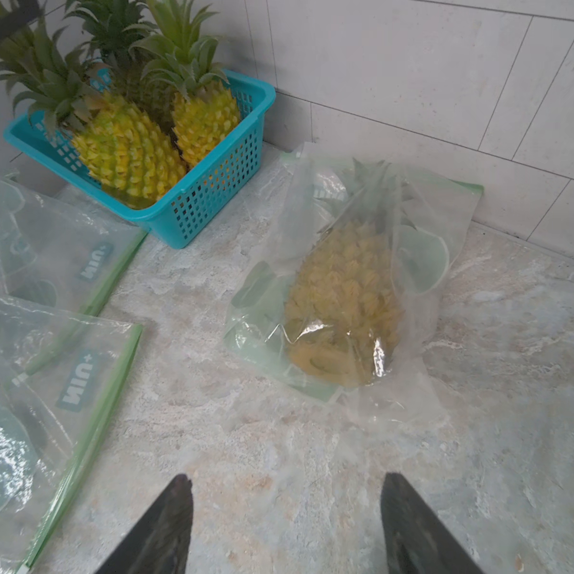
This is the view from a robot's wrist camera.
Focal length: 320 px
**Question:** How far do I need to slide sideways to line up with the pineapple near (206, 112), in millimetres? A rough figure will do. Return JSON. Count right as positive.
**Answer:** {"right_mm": -107}

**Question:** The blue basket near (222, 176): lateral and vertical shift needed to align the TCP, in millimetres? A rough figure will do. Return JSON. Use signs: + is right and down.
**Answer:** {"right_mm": -93, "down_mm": -37}

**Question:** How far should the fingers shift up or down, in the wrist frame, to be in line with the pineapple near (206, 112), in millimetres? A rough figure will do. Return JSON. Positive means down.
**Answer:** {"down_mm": -109}

